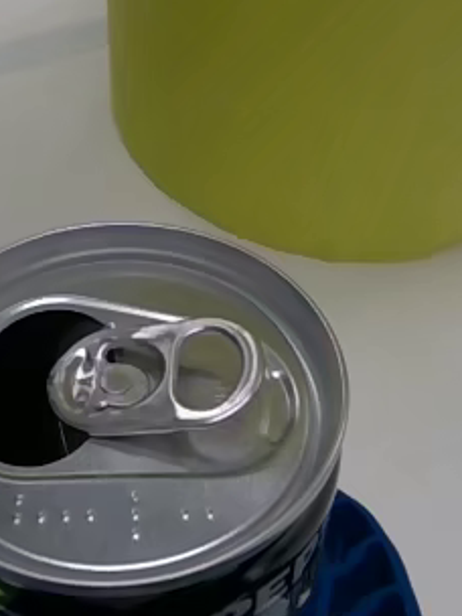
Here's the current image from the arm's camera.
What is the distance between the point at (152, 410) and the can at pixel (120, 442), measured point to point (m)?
It's about 0.005m.

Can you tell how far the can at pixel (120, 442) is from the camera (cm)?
9.7cm.

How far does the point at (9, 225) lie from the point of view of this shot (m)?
The depth is 0.250m.

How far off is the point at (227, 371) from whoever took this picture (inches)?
I'd say 4.1in.

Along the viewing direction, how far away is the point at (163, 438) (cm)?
9.7cm or so.

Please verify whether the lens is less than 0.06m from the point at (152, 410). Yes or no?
no

